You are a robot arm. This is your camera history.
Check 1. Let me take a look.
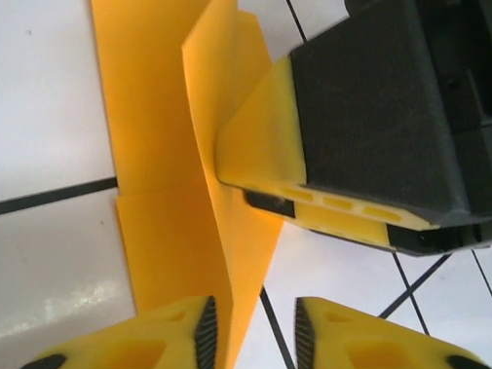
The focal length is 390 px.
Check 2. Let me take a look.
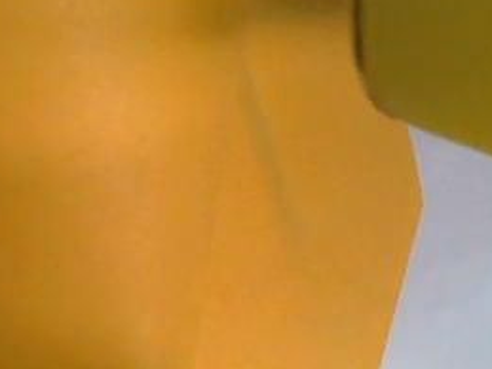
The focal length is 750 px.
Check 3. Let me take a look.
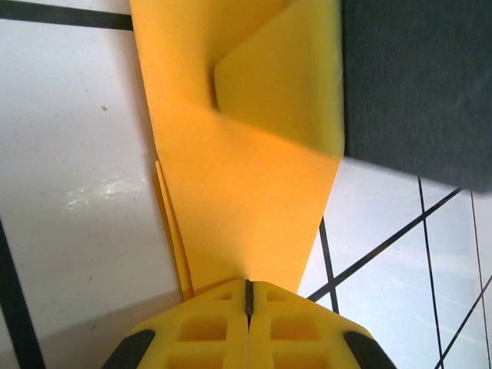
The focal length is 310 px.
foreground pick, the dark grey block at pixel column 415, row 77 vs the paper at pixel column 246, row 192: the dark grey block
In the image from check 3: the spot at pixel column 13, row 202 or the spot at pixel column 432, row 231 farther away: the spot at pixel column 432, row 231
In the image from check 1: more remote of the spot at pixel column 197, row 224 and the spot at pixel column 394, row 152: the spot at pixel column 197, row 224
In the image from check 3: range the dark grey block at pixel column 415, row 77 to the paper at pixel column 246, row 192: 56 mm
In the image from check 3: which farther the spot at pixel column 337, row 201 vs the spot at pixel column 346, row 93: the spot at pixel column 337, row 201
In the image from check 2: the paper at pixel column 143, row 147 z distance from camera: 85 mm
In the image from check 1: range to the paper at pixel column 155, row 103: 152 mm
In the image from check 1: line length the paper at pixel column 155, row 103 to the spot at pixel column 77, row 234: 59 mm
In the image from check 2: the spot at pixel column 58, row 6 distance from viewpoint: 81 mm
